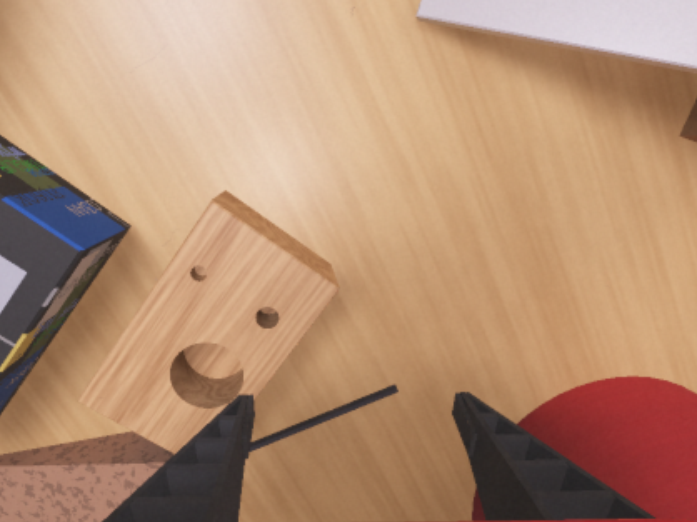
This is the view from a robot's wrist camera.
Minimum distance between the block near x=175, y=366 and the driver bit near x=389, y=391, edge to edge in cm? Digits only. 1.5
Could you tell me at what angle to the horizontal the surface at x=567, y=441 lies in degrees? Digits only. 87
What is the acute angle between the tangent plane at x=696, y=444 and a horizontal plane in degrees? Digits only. 87
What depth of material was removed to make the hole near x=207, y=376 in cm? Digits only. 1.9
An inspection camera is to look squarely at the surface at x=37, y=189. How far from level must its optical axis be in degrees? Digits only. 0
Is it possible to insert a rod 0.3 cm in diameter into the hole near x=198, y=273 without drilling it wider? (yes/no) Yes.
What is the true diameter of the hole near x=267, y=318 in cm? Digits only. 0.7
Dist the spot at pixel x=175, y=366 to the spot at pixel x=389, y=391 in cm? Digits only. 7.8
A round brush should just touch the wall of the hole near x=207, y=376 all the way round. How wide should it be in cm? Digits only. 2.2
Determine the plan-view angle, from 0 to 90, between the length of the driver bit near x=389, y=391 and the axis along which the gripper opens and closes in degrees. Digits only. 23
